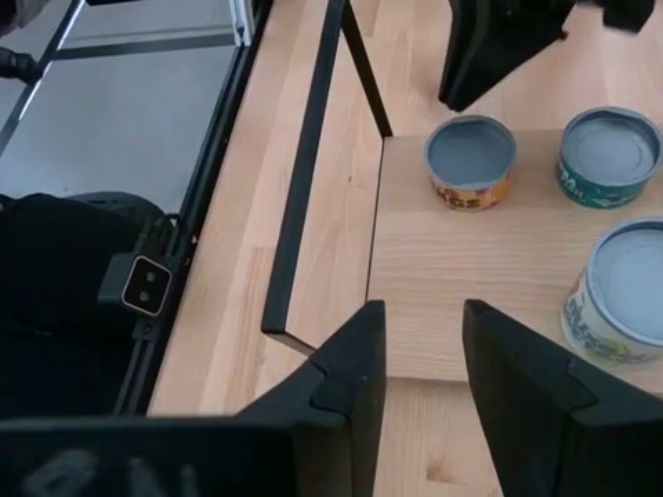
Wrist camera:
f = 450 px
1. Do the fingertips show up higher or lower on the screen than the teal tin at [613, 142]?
lower
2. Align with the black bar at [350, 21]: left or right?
left
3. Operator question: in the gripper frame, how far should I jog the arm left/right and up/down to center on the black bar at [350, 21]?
left: 3.4 cm and up: 9.1 cm
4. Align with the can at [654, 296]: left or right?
right
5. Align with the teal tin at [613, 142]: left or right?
right
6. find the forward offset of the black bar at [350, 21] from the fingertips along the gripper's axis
21.3 cm
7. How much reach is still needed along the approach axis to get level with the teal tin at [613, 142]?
22.1 cm
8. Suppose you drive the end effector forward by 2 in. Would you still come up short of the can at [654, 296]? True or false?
true
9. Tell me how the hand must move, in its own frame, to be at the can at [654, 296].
right: 11.6 cm, down: 3.9 cm and forward: 9.5 cm
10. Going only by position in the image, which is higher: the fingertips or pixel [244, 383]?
the fingertips
